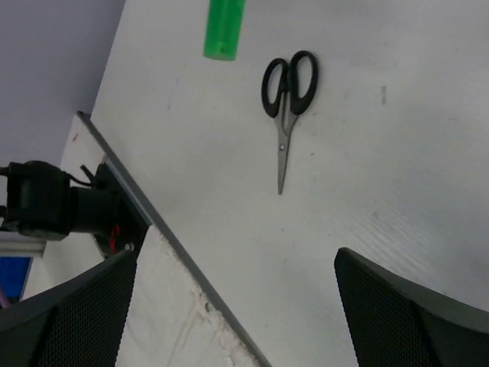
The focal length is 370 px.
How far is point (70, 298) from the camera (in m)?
0.093
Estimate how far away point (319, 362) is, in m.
0.257
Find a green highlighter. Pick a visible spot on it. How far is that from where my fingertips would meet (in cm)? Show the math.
Where the fingertips would meet: at (235, 248), depth: about 14.9 cm
Green highlighter: at (226, 11), depth: about 16.5 cm
Forward = object depth - fingertip depth = 16.5 - 14.9 = 1.6 cm
Right of the fingertips: about -0.4 cm
Down from the fingertips: about -10.6 cm
Distance = sqrt(forward^2 + right^2 + down^2) = sqrt(1.6^2 + (-0.4)^2 + (-10.6)^2) = 10.7 cm
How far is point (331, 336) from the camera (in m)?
0.252
